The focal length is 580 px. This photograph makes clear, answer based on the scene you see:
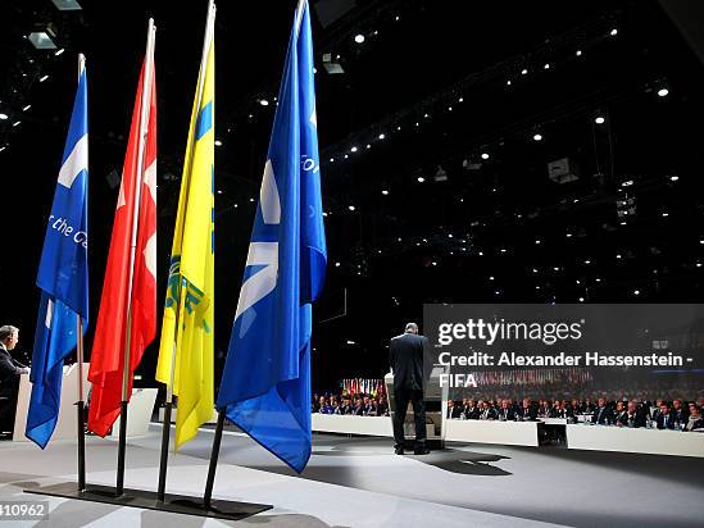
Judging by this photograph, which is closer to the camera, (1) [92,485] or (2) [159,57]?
(1) [92,485]

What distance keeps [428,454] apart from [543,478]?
1793 millimetres

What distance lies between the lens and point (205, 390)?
117 inches

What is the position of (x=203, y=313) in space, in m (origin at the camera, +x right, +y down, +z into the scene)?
(-0.79, 0.26, 3.05)

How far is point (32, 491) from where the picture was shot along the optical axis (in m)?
3.22

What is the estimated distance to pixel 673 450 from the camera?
6305mm

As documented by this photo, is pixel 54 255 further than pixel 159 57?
No

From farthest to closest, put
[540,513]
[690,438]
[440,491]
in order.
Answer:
[690,438]
[440,491]
[540,513]

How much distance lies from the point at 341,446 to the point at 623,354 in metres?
5.70

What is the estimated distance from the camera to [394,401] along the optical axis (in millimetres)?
6605

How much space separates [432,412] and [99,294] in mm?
8660

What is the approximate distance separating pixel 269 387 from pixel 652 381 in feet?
28.5

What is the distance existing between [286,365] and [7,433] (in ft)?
19.4

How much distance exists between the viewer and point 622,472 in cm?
485

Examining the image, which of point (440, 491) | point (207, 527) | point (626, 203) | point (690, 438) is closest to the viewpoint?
point (207, 527)

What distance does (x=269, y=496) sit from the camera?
10.9ft

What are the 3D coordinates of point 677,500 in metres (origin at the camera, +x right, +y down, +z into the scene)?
(2.04, 1.48, 3.62)

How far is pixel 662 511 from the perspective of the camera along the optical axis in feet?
10.7

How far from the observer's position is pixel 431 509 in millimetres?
3058

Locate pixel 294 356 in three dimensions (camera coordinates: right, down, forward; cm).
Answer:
(-26, 42, 264)

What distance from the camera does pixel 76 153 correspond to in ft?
12.0

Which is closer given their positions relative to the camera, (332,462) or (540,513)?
(540,513)

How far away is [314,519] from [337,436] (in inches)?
267
